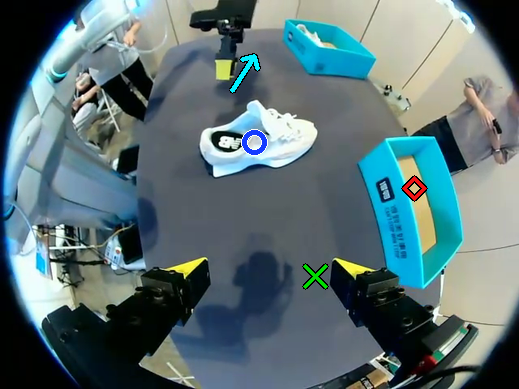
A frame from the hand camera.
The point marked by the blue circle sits 33 cm from the camera.
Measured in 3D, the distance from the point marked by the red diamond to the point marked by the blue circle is 55 cm.
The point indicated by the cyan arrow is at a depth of 54 cm.
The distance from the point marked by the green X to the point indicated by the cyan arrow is 83 cm.
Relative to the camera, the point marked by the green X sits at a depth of 37 cm.
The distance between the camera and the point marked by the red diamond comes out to 44 cm.
